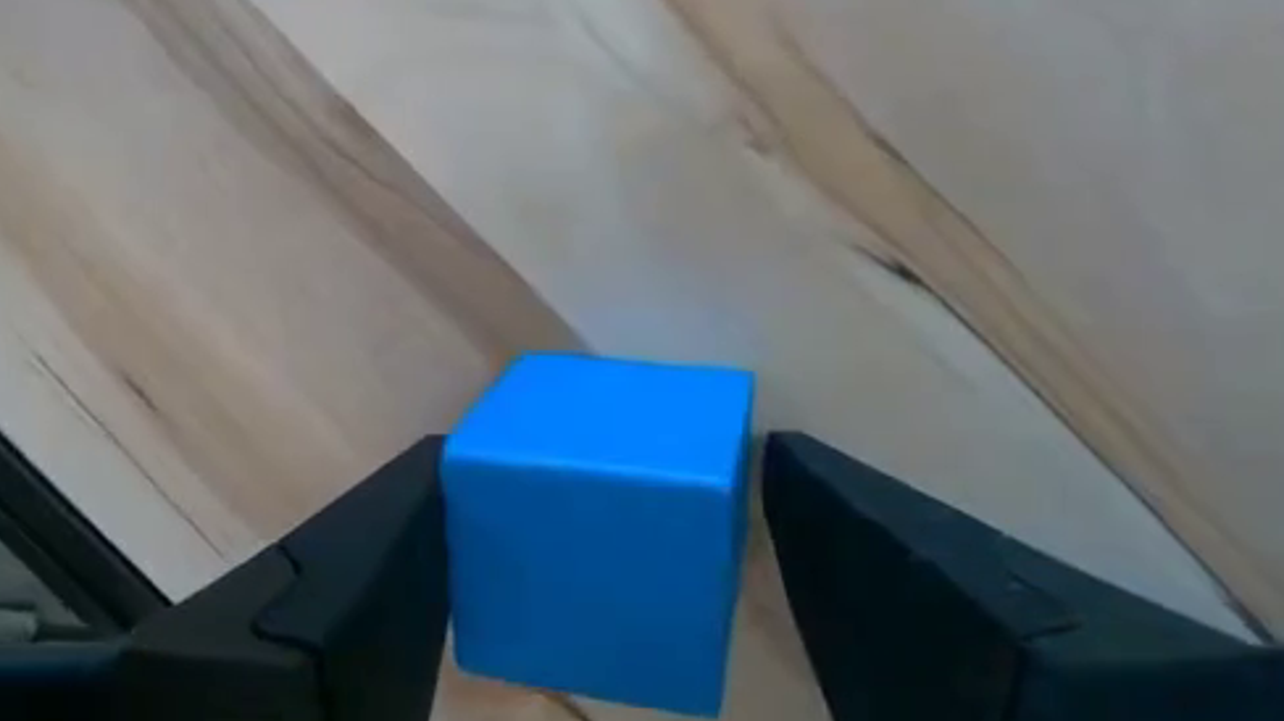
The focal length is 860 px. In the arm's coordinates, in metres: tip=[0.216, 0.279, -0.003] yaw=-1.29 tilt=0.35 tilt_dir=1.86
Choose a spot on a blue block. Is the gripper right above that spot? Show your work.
Blue block: at (593, 472)
Spot straight below the gripper: (631, 465)
Gap right in the image ≈ 0.001 m
Gap up in the image ≈ 0.010 m
Image right, in the arm's axes = (cos(yaw), sin(yaw)) = (cos(-1.29), sin(-1.29)) = (0.277, -0.961)
Image up, in the arm's axes = (-sin(yaw), cos(yaw)) = (0.961, 0.277)
Move = gap right * image right + gap up * image up = 0.001 * (0.277, -0.961) + 0.010 * (0.961, 0.277) = (0.010, 0.002) m
Target = tip + move = (0.216, 0.279) + (0.010, 0.002) = (0.226, 0.281) m
Length of the move = sqrt(0.010^2 + 0.002^2) = 0.010 m
Lined up (within 0.02 m)? 0.010 < 0.02, so yes
